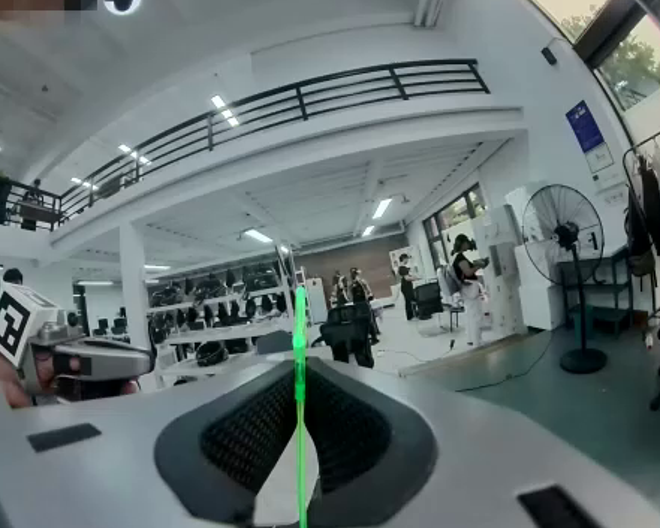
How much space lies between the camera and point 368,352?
231.7 centimetres

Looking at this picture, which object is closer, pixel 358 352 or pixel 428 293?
pixel 358 352

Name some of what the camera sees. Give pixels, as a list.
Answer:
- thin green stick (303, 421)

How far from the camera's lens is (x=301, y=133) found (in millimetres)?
2131

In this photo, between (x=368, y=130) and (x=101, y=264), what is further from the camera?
(x=101, y=264)

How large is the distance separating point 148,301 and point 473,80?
548.2 cm

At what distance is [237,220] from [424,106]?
3.514m

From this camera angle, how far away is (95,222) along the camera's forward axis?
2259 millimetres

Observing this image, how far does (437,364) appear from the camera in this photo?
253.1cm

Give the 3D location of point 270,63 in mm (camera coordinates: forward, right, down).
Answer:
(2787, -889, -3267)

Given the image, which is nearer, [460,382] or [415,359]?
[460,382]

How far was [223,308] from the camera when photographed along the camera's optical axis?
112.34 inches

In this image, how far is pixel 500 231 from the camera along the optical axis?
2.792 meters

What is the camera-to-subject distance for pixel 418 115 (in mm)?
2178

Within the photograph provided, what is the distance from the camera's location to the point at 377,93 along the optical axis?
7.965ft

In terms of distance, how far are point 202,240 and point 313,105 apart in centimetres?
384.9

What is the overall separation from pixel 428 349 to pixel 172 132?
16.510 ft

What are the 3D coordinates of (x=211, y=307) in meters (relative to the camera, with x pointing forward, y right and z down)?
(2.896, -1.649, 0.637)
